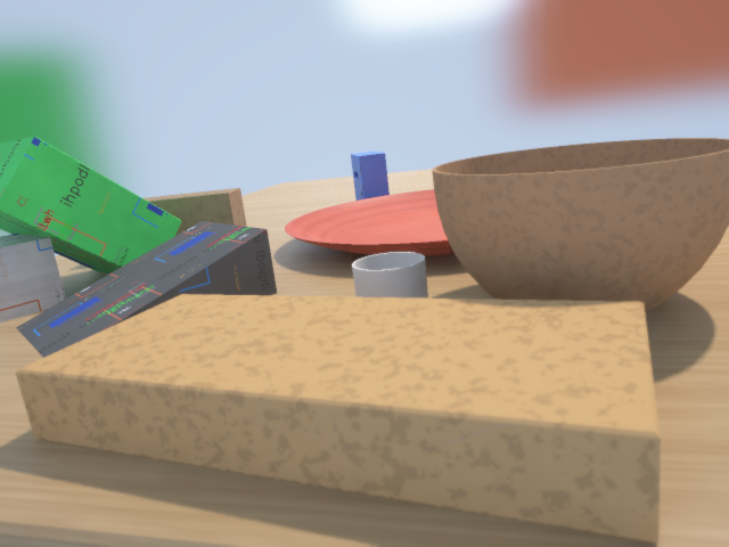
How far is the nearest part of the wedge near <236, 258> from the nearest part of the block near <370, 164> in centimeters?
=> 21 centimetres
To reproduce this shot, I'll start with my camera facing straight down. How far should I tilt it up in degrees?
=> 75 deg
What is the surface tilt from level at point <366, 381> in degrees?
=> 0 deg
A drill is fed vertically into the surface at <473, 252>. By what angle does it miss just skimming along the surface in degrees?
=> 21 deg
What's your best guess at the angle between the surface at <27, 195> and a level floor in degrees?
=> 90 deg
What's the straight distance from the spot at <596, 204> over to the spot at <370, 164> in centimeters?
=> 37 centimetres
